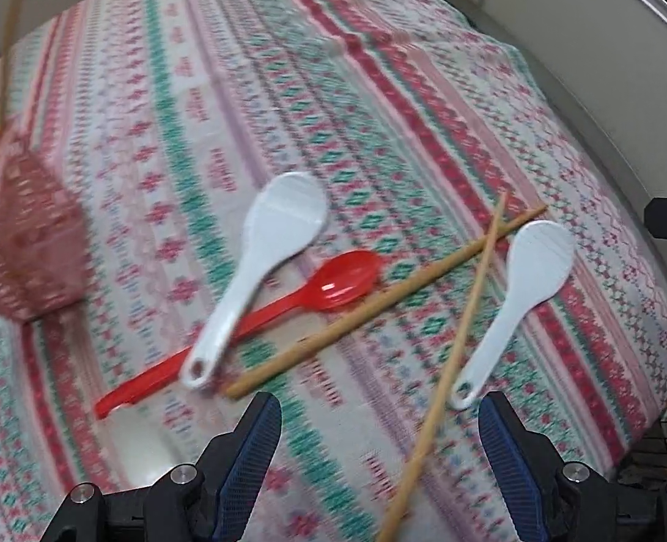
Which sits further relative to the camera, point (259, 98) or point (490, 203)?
point (259, 98)

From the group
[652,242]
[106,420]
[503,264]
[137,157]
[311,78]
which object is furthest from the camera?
[652,242]

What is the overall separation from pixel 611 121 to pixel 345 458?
2.565ft

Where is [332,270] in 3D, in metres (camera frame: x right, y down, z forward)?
(-0.001, 0.000, 0.209)

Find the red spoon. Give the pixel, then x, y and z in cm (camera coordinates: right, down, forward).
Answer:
(265, 318), at (-3.7, 2.5, 19.9)

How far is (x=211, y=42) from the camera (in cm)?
29.9

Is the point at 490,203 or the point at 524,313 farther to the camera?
the point at 490,203

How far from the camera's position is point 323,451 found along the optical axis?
0.18 m

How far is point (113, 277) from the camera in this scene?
20.9 cm

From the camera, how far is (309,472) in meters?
0.17

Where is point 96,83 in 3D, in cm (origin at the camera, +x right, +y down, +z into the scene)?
(-24.2, -19.0, 28.6)

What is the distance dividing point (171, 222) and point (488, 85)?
0.28m

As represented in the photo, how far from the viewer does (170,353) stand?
0.19m

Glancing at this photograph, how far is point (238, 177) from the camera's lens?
0.23m

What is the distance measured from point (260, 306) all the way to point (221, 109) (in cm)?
15.7

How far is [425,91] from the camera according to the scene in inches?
10.64

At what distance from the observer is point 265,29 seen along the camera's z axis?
30.6 centimetres

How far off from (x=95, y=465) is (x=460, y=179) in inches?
11.63
